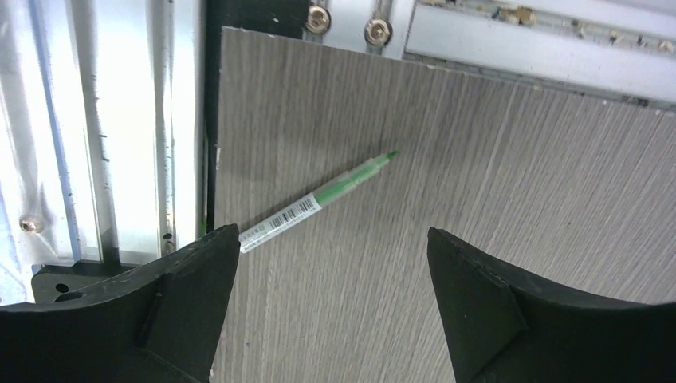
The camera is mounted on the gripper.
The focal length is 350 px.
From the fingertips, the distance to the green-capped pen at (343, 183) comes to 3.2 centimeters.
